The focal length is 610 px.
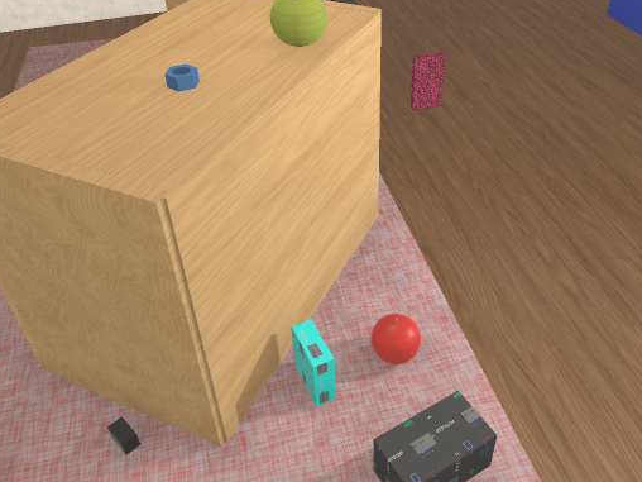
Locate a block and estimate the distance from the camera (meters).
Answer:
[124, 435], 0.782 meters

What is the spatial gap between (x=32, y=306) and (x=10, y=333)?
206 millimetres

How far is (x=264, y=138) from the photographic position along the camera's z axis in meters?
0.667

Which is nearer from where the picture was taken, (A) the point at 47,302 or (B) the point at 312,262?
(A) the point at 47,302

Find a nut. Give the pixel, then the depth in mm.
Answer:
(182, 77), 688 mm

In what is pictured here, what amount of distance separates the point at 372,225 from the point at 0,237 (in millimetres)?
591

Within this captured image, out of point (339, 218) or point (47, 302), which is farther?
point (339, 218)

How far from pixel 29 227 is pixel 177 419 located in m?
0.298

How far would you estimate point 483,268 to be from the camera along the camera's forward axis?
6.634 feet

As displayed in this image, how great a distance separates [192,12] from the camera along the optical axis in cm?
88.6

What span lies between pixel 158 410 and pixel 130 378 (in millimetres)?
57

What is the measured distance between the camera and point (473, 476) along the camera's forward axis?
734mm

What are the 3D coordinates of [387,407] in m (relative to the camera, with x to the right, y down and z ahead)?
(0.088, 0.218, 0.814)

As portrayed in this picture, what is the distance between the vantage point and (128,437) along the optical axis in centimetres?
78.0

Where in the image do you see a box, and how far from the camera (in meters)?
[432,453], 0.689 meters

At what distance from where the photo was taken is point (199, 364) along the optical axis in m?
0.683

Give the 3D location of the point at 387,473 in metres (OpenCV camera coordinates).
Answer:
(0.076, 0.263, 0.707)

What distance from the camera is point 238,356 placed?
2.475 ft

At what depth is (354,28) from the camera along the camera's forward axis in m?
0.822
